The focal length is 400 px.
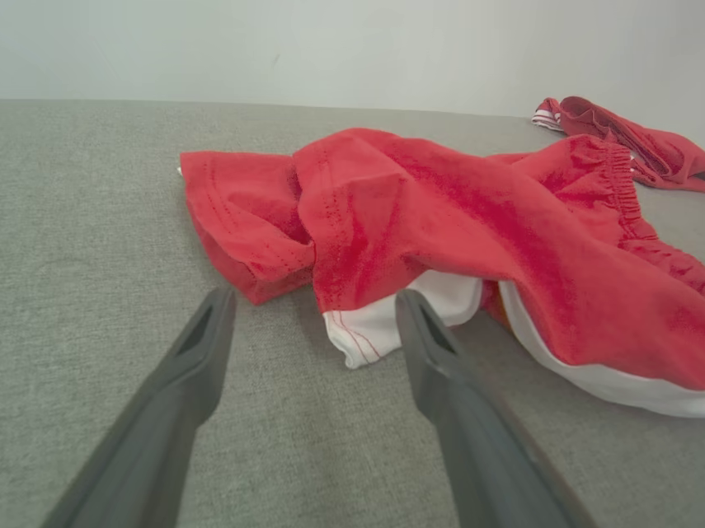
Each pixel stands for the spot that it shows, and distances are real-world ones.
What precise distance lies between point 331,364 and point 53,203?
170mm

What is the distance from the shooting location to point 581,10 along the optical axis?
72.5 centimetres

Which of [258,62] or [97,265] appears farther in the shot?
[258,62]

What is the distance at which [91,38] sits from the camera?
0.446m

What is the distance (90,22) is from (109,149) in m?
0.317

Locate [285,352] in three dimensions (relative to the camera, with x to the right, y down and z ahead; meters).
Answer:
(-0.028, 0.038, 0.166)

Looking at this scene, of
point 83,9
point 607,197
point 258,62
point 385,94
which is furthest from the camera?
point 385,94

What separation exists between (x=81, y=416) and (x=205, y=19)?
1.713ft

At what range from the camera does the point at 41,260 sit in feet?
0.542

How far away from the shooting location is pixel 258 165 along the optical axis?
0.217 metres

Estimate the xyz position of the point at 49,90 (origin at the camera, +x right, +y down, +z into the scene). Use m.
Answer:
(-0.373, -0.218, 0.454)

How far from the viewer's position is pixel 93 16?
0.436 meters

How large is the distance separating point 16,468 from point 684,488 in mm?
265

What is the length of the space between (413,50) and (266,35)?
0.231m

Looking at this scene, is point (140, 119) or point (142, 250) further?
point (140, 119)

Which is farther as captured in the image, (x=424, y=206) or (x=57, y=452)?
(x=424, y=206)

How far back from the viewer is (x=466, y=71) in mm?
701

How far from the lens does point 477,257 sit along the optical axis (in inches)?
6.42

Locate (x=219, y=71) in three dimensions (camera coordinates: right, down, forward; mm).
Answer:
(-179, -261, 533)

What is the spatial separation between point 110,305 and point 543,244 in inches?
7.34

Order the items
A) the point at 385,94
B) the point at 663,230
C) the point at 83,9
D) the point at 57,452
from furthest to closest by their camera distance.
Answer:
the point at 385,94 > the point at 83,9 > the point at 663,230 > the point at 57,452

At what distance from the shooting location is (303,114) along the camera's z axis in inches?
14.99

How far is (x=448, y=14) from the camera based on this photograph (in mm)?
629
